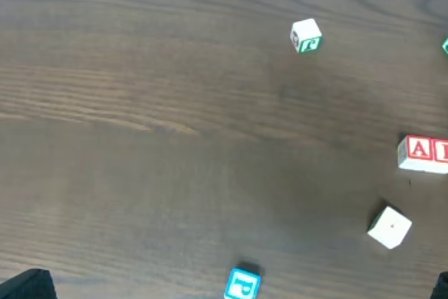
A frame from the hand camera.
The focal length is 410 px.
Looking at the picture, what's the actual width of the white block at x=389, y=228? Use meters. 0.034 m.
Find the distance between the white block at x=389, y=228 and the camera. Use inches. 16.9 in.
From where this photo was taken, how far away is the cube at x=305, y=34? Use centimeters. 53.3 cm.
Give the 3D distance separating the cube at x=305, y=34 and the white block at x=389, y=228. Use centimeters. 26.6 cm.
